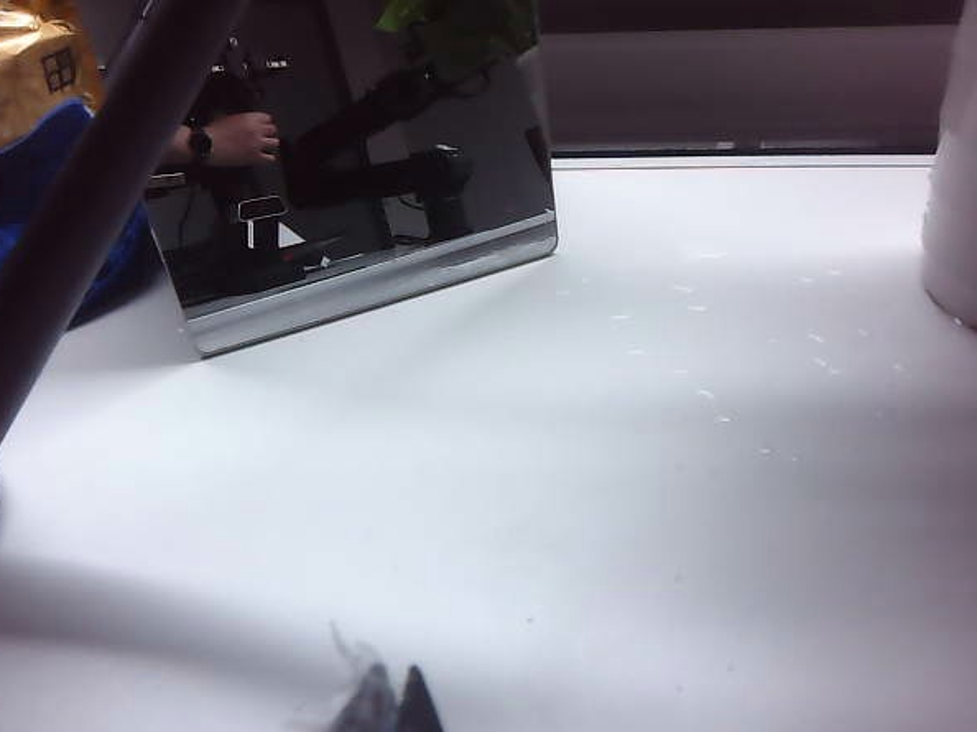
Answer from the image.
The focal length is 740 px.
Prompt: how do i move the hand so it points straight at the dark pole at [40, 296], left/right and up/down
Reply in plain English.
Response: Adjust 11.2 centimeters to the left and 0.1 centimeters up.

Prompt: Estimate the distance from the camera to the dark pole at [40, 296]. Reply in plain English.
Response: Estimated at 21.2 centimeters.

